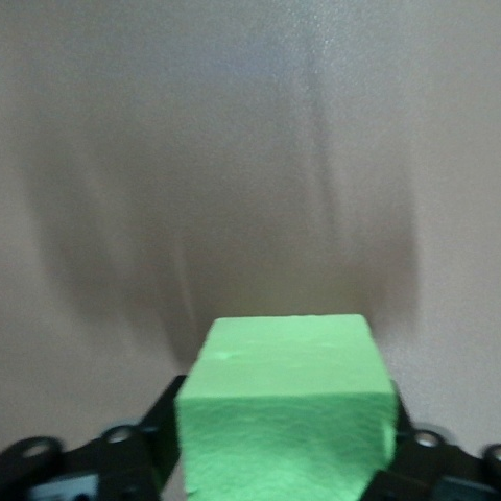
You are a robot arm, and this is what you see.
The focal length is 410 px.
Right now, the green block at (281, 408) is 6.3 cm from the gripper tips.
